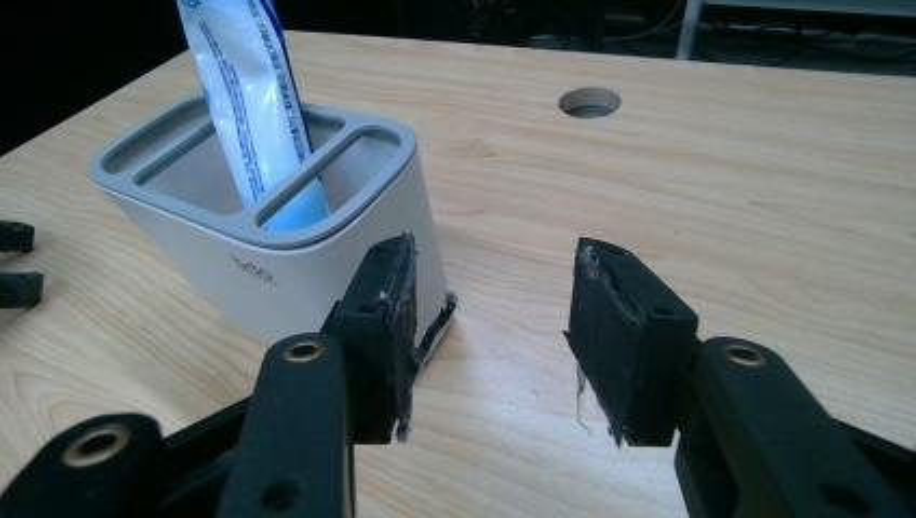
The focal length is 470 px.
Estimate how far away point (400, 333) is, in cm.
8.1
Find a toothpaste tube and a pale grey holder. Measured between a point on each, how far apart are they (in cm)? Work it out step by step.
Toothpaste tube: pixel (236, 46), depth ≈ 18.7 cm
Pale grey holder: pixel (271, 275), depth ≈ 16.8 cm
Offset across the image ≈ 9.4 cm
Depth offset = 18.7 - 16.8 = 1.9 cm
Total distance = √(offset across the image² + depth offset²) = √(9.4² + 1.9²) = 9.6 cm
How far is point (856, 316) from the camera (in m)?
0.224
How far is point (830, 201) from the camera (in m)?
0.274
